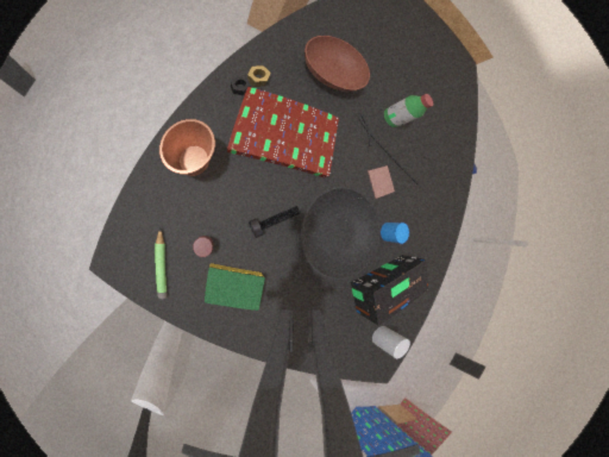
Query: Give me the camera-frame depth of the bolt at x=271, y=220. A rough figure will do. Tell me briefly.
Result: Somewhere near 14in.
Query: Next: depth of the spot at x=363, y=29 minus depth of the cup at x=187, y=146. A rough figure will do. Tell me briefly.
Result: 5in behind.
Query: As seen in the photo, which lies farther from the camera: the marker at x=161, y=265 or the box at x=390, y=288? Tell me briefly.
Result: The box is more distant.
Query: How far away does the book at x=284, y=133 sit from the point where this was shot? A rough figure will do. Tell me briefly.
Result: Looks like 14in.
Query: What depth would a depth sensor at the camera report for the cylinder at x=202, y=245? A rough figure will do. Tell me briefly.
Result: The cylinder at x=202, y=245 sits about 11in away.
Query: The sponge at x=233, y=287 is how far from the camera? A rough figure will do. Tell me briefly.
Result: About 12in.
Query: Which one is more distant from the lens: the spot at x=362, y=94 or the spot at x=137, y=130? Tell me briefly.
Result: It would be the spot at x=137, y=130.
